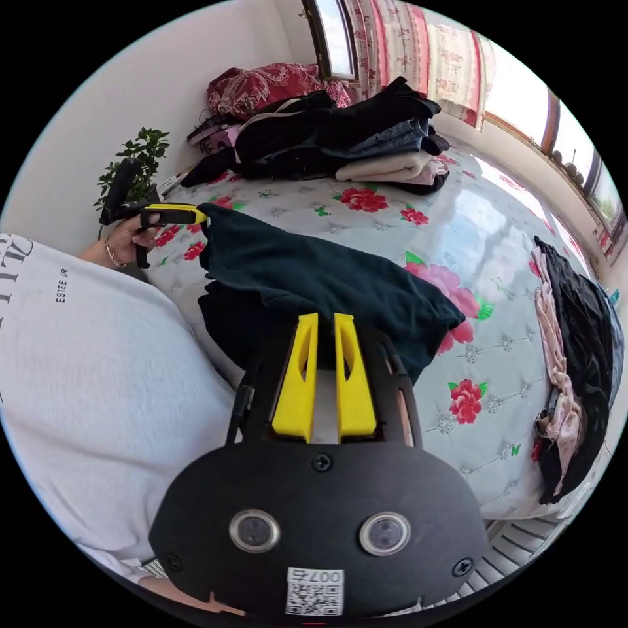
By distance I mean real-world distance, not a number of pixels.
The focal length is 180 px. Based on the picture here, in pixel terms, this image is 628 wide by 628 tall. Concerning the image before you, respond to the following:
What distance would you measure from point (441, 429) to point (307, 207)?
724mm

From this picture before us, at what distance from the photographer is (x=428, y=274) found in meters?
0.41

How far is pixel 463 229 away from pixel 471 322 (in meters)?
0.38

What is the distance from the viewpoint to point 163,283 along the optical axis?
0.51 meters

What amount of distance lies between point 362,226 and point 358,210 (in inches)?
3.23

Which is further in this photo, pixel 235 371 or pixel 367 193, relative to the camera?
pixel 367 193

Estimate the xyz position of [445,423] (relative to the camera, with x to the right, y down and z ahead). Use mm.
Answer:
(263, 206, 276)

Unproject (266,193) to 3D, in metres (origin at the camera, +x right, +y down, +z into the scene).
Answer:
(-0.193, -0.523, 0.640)

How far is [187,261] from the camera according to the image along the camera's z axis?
536 millimetres

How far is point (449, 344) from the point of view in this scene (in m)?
0.34

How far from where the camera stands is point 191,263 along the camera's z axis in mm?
525

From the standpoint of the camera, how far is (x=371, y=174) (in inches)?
20.88

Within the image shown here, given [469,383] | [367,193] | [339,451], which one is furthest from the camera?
[367,193]

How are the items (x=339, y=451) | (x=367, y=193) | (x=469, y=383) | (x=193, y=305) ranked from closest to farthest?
(x=339, y=451) → (x=469, y=383) → (x=193, y=305) → (x=367, y=193)

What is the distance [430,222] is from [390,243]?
202 millimetres

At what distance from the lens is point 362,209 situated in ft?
1.76

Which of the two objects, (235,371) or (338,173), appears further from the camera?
(338,173)

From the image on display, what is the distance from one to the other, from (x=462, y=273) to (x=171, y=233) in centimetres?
112.9

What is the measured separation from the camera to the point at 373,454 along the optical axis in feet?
0.15

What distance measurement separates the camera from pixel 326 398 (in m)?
0.32

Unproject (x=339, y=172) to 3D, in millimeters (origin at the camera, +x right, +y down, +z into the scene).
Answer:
(105, -585, 587)

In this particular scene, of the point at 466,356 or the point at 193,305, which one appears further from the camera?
the point at 193,305

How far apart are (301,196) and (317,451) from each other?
0.75 meters
